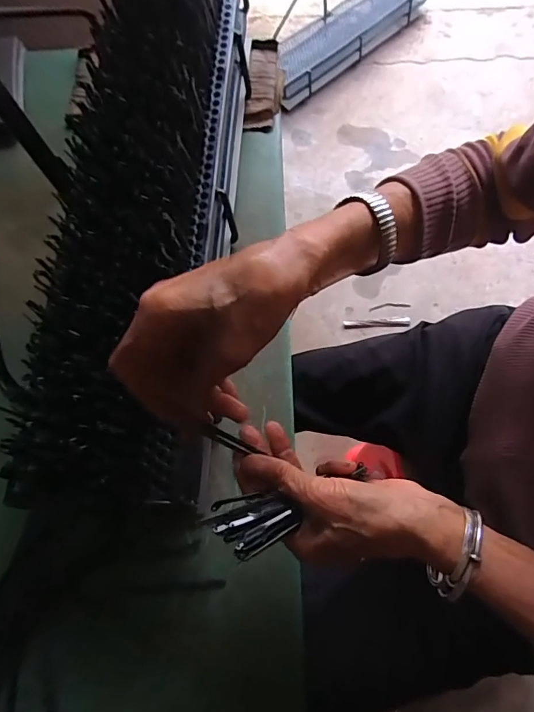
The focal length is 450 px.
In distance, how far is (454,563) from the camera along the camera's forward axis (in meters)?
0.249

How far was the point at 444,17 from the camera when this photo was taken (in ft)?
5.289

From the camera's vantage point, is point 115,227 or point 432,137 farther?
point 432,137

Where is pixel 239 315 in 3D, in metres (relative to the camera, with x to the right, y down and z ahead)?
(-0.012, -0.019, 0.263)

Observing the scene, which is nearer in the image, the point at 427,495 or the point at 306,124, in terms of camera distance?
the point at 427,495

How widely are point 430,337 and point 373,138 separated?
3.634 ft

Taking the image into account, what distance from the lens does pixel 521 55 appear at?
1517 mm

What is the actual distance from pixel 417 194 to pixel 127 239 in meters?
0.233

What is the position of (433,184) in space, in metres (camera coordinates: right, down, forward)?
(0.126, -0.121, 0.331)

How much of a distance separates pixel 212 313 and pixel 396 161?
1324 mm

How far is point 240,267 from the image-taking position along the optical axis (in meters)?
0.268

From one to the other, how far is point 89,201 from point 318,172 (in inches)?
42.29

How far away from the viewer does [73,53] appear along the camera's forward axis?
2.350 feet

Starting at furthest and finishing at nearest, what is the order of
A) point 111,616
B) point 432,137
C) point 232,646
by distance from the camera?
point 432,137 > point 111,616 > point 232,646

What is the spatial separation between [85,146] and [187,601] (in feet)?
1.389

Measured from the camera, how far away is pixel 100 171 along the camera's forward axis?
0.440m

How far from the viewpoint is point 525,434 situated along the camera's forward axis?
34.8cm

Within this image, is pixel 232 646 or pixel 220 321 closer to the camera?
pixel 220 321

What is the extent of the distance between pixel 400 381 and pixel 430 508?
267 mm

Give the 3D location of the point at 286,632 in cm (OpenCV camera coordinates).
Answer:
(2.0, 24.1, 35.9)

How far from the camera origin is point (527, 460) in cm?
34.0

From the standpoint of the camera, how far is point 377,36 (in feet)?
5.047

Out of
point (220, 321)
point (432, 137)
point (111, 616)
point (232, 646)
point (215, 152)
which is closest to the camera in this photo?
point (220, 321)
